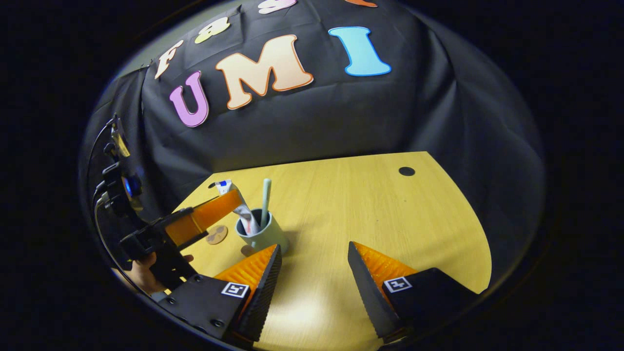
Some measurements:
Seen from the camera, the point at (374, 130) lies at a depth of 533 mm.
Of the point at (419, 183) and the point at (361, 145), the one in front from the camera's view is the point at (419, 183).
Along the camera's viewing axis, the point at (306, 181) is 526 mm out.
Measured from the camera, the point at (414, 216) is 283 mm away.
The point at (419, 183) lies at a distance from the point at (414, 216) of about 145 mm.
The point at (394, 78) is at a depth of 380 mm.
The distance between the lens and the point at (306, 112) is 529 mm.
